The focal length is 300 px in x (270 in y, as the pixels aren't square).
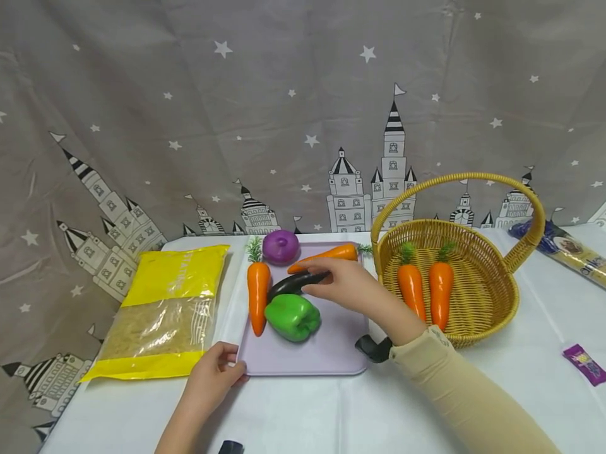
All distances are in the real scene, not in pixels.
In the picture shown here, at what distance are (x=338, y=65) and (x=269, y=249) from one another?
1.280ft

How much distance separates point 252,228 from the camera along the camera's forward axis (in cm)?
73.3

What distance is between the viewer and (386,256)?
0.593m

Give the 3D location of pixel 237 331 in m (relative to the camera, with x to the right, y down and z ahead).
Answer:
(-0.112, 0.202, 0.543)

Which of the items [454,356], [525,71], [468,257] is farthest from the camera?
[468,257]

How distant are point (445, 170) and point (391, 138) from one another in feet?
0.446

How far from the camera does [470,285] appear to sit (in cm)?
55.0

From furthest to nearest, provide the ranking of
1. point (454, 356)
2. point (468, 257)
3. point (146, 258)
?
point (146, 258) → point (468, 257) → point (454, 356)

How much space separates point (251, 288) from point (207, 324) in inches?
3.82

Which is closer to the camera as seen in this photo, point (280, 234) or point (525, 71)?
point (525, 71)

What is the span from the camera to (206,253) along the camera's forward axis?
654mm

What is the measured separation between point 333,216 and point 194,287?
0.321 m

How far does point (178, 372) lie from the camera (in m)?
0.497

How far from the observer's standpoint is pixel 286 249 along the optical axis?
2.060 feet

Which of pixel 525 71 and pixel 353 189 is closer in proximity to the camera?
pixel 525 71

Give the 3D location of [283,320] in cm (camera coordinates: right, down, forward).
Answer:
(-3.1, 16.5, 49.2)

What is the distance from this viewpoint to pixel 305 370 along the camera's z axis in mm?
485

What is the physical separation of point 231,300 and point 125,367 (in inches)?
7.44

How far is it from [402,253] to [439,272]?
0.316 ft

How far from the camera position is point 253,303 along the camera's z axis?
0.559 meters

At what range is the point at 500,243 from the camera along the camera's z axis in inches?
24.71

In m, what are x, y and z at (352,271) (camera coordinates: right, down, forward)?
(0.064, 0.064, 0.391)

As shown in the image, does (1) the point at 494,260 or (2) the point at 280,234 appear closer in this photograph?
(1) the point at 494,260
